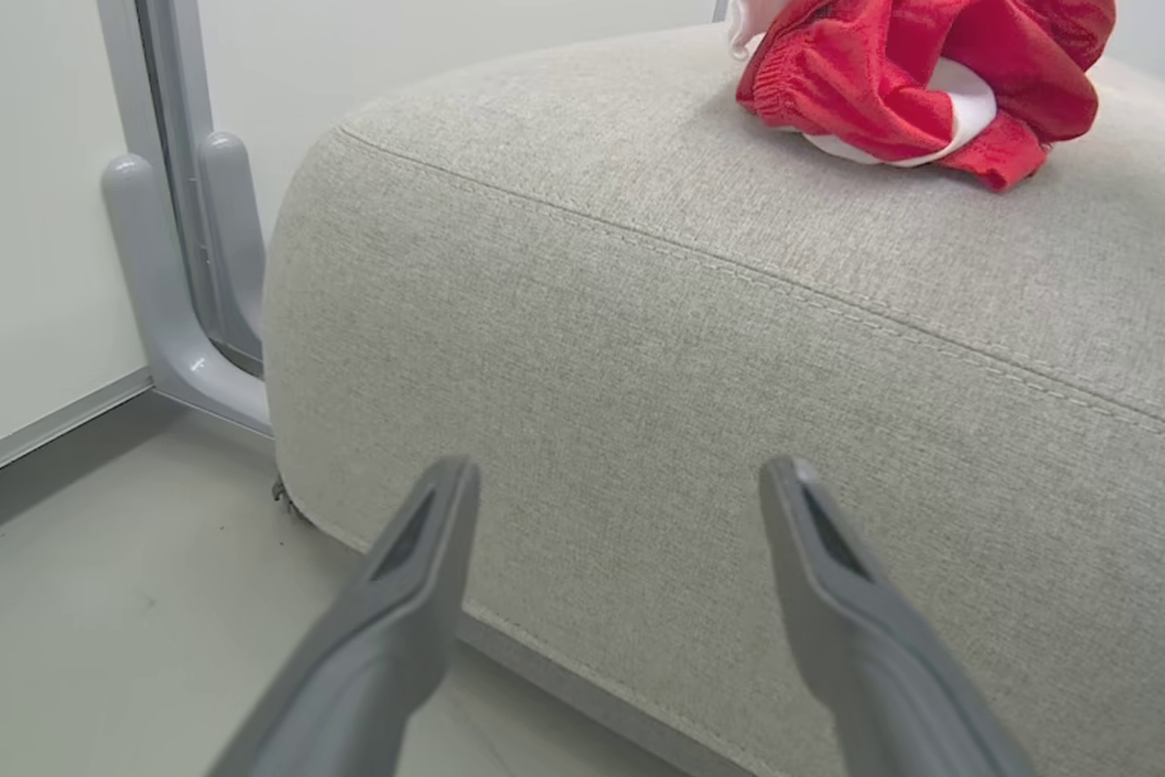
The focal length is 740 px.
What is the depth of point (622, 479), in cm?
30.1
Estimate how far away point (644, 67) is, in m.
0.389
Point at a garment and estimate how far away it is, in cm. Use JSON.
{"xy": [925, 15], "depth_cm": 28.0}
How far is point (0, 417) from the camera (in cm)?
49.0
